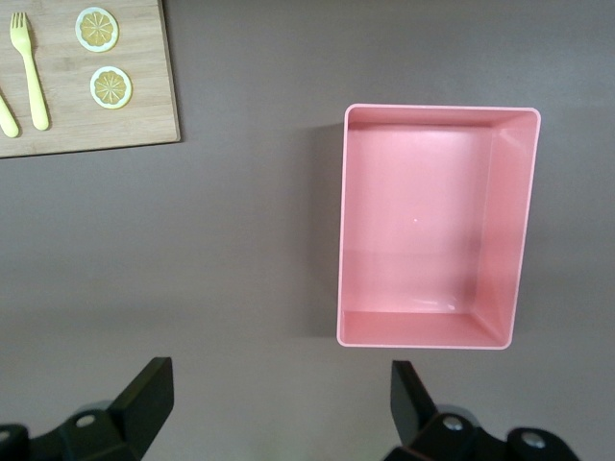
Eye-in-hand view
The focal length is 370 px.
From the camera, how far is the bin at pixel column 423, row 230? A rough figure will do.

58 cm

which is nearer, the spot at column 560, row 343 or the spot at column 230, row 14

the spot at column 230, row 14

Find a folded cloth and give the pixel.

not in view

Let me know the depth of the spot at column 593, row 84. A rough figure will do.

53 cm

